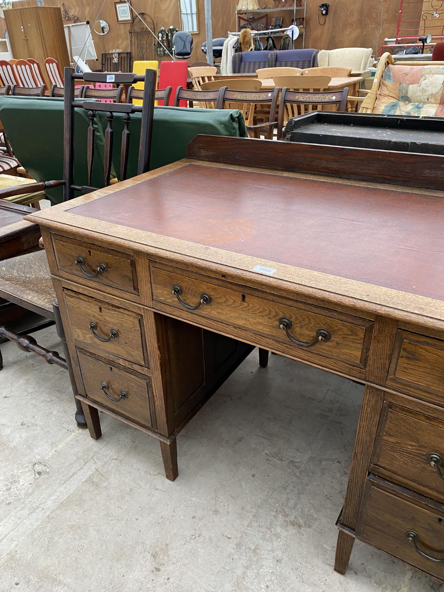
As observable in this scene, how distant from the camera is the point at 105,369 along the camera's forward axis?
49.4 inches

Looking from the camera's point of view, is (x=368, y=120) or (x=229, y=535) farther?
(x=368, y=120)

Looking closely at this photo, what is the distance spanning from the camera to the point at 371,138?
1269 mm

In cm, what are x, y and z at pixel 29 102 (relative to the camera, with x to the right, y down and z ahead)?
(-91, -91, 195)

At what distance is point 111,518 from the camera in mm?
1228

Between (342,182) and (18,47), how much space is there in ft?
31.7

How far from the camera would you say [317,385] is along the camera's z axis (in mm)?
1733

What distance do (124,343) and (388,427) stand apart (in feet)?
2.30

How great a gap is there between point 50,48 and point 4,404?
29.3 feet

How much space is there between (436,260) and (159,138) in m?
1.17

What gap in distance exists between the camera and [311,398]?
1666 mm

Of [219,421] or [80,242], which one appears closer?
[80,242]

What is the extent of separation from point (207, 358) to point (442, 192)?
83cm

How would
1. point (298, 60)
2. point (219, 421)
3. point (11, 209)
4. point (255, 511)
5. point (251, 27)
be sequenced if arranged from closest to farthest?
point (255, 511) < point (219, 421) < point (11, 209) < point (298, 60) < point (251, 27)

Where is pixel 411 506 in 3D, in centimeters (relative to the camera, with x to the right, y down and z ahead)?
(39, 43, 85)

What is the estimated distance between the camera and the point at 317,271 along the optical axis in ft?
2.44

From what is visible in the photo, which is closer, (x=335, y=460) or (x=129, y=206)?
(x=129, y=206)

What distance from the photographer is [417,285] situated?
0.69m

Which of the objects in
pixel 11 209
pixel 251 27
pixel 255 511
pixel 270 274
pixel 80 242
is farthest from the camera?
pixel 251 27

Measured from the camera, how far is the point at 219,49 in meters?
8.28

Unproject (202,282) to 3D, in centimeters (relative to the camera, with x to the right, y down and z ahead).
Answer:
(-4, -3, 88)

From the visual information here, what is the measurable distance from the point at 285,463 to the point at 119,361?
2.16ft

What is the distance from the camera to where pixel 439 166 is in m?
1.05
